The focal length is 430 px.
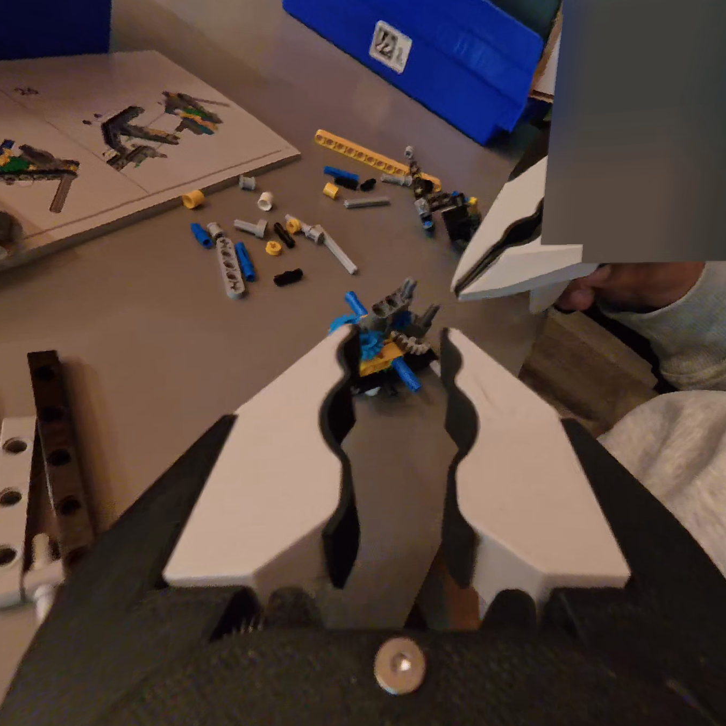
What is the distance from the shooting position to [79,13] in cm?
27.1

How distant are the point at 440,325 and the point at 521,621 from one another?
20.6 cm

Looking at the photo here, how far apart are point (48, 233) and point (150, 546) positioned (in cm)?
17.7

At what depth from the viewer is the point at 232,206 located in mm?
253

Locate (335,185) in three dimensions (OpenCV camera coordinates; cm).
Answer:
(-1.5, -12.3, 30.5)

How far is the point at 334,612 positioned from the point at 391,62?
50.0cm

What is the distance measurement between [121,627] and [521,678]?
0.051 metres

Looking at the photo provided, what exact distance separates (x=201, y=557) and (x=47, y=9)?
1.063ft

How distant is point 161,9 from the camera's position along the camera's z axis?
0.376 m

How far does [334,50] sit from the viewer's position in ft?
1.528

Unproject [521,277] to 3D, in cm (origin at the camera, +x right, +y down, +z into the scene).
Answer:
(7.0, -3.7, 18.1)

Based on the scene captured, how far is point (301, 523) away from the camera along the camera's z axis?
0.234 ft

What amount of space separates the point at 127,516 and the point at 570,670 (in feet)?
0.228

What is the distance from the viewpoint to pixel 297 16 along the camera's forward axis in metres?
0.476

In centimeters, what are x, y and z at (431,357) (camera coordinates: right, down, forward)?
(3.4, -0.2, 20.5)

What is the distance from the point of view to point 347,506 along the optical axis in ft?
0.244

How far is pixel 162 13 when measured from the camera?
37.3cm

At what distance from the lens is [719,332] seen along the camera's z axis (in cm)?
24.4
